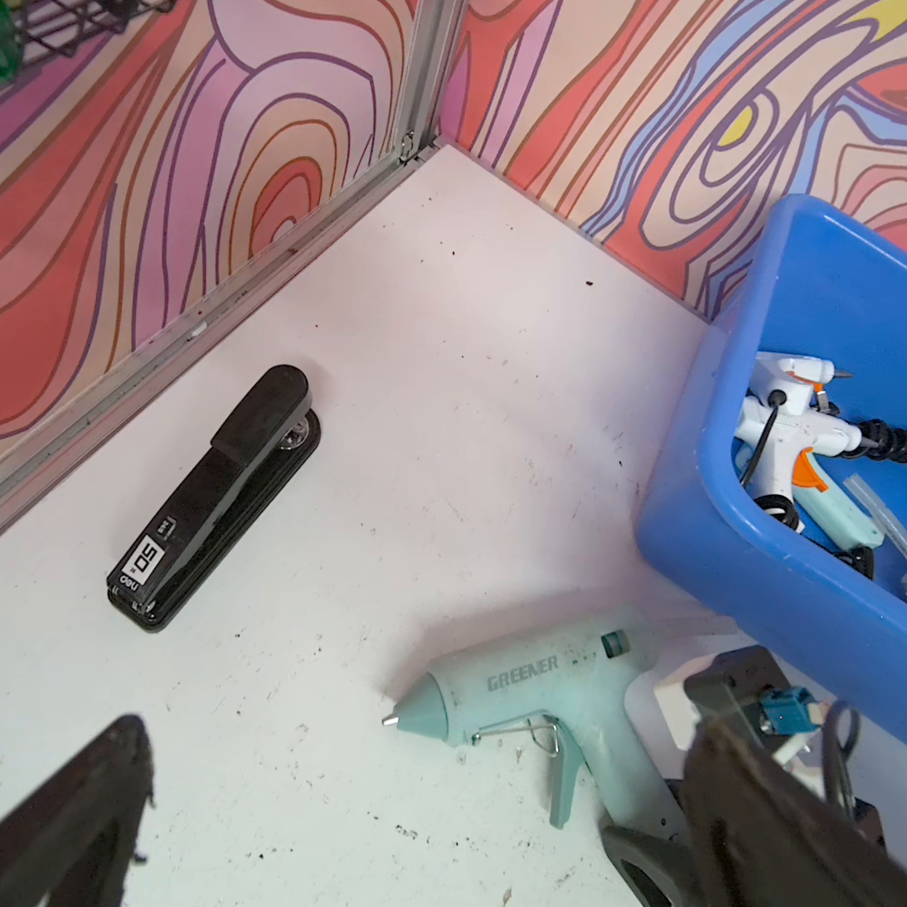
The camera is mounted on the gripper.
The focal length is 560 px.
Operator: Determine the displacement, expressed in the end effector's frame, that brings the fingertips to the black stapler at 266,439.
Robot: 8.2 centimeters to the left; 5.3 centimeters down; 21.0 centimeters forward
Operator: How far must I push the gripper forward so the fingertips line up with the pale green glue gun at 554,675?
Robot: Roughly 15.2 centimeters
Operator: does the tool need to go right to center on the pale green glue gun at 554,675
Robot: Yes
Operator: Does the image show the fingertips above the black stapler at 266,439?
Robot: No
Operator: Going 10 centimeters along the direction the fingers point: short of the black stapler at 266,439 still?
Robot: Yes
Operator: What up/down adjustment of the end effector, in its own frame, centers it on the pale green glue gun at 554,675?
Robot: 15.9 centimeters down
